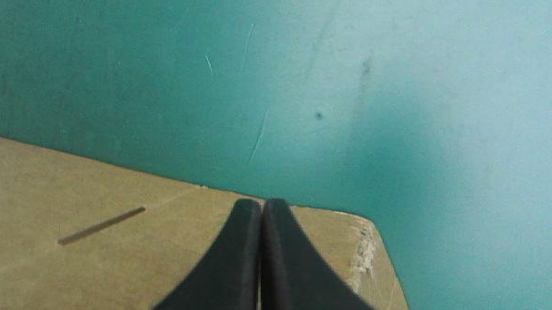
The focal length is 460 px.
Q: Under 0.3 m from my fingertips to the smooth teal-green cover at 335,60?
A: yes
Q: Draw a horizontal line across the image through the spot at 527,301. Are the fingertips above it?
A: yes
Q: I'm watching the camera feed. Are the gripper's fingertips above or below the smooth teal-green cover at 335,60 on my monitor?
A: below
